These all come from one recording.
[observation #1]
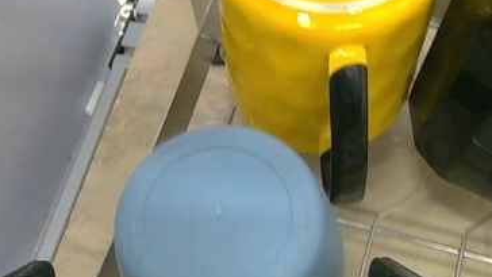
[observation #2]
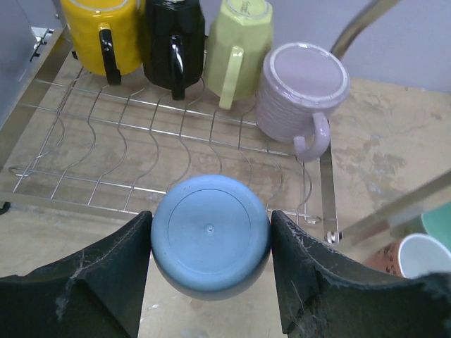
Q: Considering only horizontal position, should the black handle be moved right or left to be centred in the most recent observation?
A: right
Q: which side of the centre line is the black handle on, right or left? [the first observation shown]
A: right
